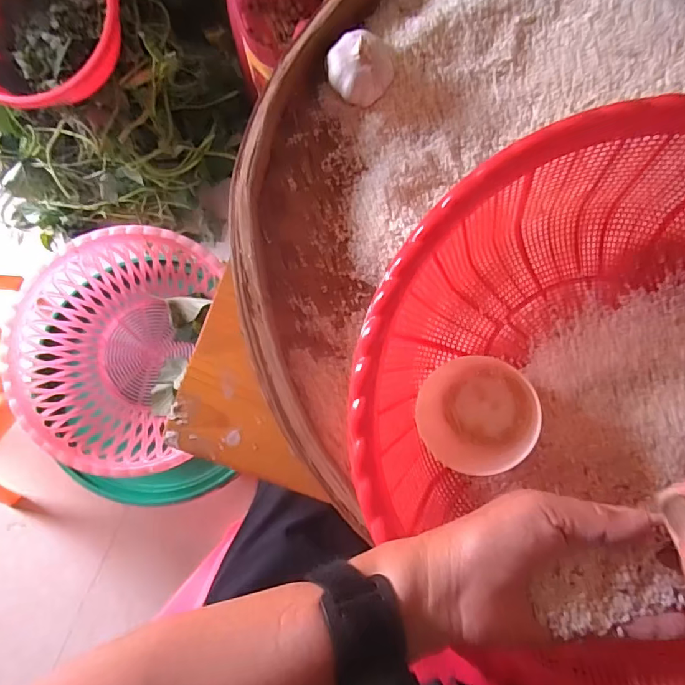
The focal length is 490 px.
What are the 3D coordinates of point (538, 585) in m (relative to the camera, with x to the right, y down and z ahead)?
(0.106, 0.131, 0.265)

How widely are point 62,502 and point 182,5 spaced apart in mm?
1078

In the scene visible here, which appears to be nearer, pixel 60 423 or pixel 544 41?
pixel 544 41

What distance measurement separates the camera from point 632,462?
355 mm

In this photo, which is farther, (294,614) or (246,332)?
(246,332)

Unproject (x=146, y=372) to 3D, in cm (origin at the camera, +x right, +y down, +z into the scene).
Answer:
(-24.7, 3.7, 62.3)

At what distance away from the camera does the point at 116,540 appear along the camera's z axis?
0.97m

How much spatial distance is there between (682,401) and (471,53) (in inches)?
12.92

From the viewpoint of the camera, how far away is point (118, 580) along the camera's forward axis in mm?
964

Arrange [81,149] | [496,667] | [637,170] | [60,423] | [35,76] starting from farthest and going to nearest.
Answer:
[81,149], [35,76], [60,423], [637,170], [496,667]

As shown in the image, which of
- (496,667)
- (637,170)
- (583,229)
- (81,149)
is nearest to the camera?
(496,667)

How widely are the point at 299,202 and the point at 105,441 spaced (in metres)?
0.37

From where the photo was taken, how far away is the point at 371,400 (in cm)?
29.4

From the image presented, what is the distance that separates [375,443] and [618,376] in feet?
0.65

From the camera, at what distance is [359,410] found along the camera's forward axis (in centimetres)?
29.2

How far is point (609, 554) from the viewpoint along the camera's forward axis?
27.8cm

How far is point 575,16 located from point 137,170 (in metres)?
0.82

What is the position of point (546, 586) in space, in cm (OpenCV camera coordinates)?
(11.0, 13.1, 26.5)

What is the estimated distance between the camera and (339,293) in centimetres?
42.4

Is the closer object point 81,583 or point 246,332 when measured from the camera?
point 246,332

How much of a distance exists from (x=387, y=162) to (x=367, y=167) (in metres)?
0.02

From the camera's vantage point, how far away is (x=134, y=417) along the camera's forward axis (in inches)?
23.75

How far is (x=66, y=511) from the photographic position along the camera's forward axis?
3.303ft
